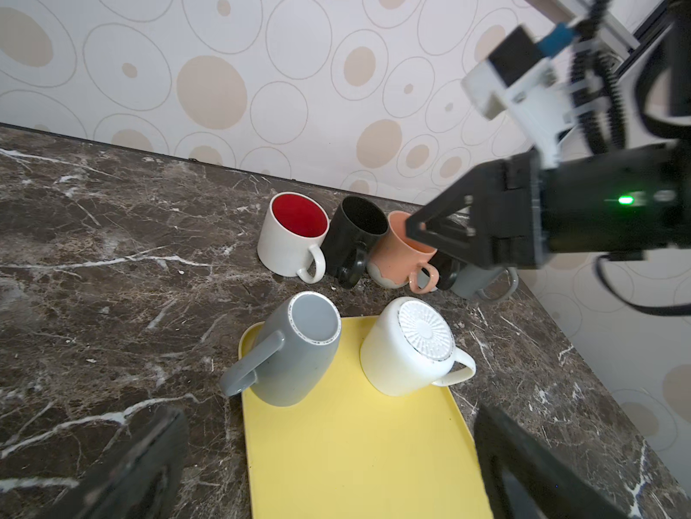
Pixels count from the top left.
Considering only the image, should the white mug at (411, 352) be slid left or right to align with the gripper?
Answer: left
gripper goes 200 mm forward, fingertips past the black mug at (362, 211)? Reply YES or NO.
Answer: NO
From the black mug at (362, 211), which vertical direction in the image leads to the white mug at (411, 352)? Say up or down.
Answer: down
